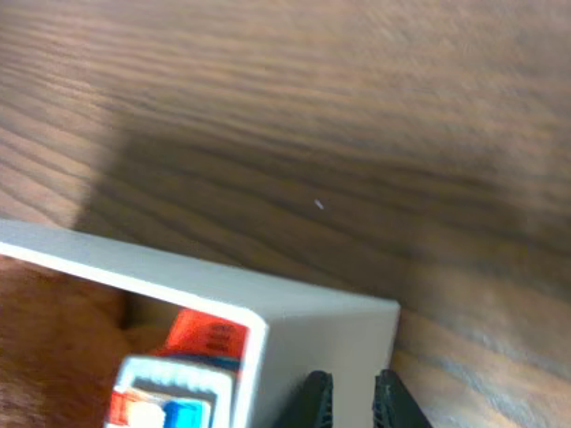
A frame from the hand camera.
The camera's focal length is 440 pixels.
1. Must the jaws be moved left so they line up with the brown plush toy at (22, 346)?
yes
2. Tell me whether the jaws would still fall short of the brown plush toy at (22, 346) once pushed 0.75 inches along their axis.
yes
